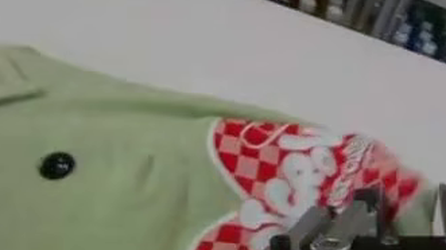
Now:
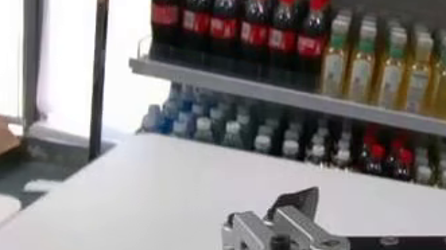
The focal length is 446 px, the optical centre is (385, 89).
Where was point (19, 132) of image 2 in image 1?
out of view
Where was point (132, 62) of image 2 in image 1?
out of view
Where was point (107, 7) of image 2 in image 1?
out of view
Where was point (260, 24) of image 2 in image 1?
out of view
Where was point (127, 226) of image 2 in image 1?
out of view
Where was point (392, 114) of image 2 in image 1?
out of view
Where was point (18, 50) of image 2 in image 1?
out of view
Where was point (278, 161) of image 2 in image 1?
out of view
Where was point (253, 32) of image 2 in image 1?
out of view
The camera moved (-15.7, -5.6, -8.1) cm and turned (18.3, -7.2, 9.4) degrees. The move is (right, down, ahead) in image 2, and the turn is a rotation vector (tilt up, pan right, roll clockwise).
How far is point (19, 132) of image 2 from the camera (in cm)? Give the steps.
In image 1: out of view, so can't triangulate
Depth by eye ≈ 176.1 cm
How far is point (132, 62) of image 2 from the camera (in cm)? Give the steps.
In image 1: out of view, so can't triangulate
Depth by eye ≈ 106.9 cm
